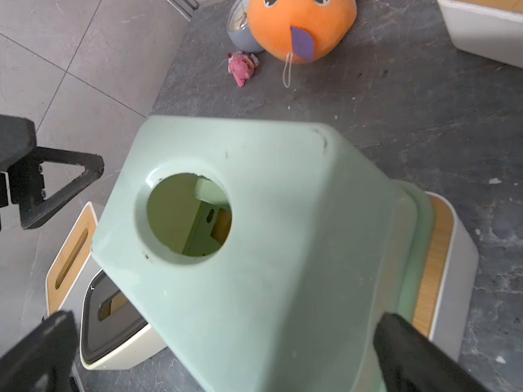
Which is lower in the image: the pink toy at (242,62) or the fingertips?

the fingertips

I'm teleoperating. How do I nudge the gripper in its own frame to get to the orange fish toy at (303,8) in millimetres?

right 76, up 67, forward 300

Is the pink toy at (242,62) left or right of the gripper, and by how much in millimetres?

right 13

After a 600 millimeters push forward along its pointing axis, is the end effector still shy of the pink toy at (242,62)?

no

